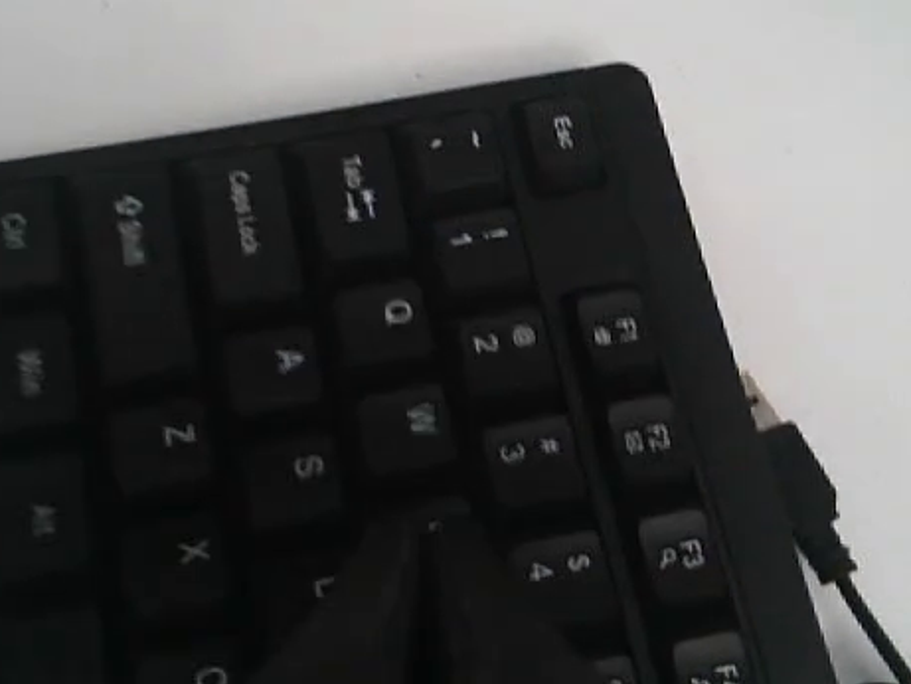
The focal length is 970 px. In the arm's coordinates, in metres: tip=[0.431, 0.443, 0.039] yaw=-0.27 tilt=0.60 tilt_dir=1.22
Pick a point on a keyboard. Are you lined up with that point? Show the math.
Keyboard: at (165, 362)
Where the gripper would land if lowered vertically: (406, 635)
Gap right in the image: about -0.039 m
Gap up in the image: about 0.041 m
Image right, in the arm's axes = (cos(yaw), sin(yaw)) = (cos(-0.27), sin(-0.27)) = (0.964, -0.267)
Image up, in the arm's axes = (-sin(yaw), cos(yaw)) = (0.267, 0.964)
Move = gap right * image right + gap up * image up = -0.039 * (0.964, -0.267) + 0.041 * (0.267, 0.964) = (-0.027, 0.050) m
New position = tip + move = (0.431, 0.443) + (-0.027, 0.050) = (0.404, 0.493) m
Length of the move = sqrt((-0.027)^2 + 0.050^2) = 0.057 m
Lined up (within 0.02 m)? 0.057 >= 0.02, so no
